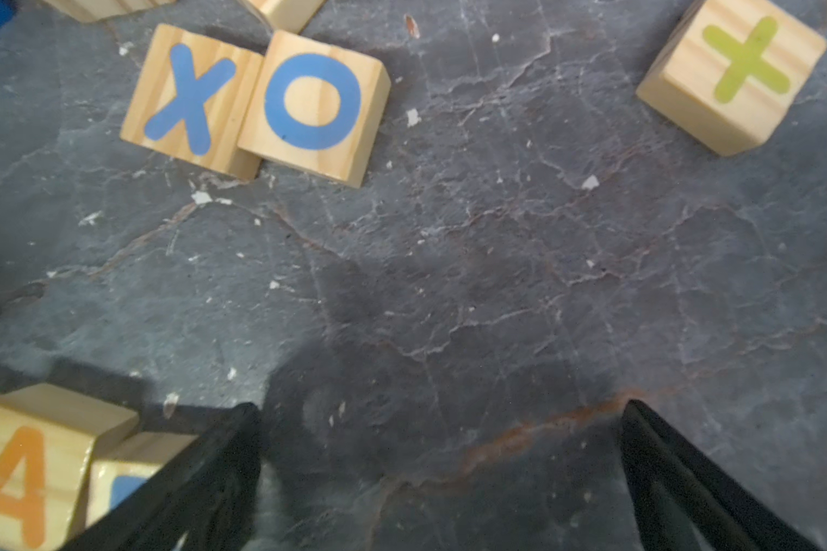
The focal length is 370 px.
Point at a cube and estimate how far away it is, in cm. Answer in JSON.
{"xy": [321, 94], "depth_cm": 9.2}
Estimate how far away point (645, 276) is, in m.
0.100
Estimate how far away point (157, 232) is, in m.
0.105
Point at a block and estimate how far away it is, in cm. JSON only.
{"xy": [730, 71], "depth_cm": 8.9}
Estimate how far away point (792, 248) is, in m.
0.100
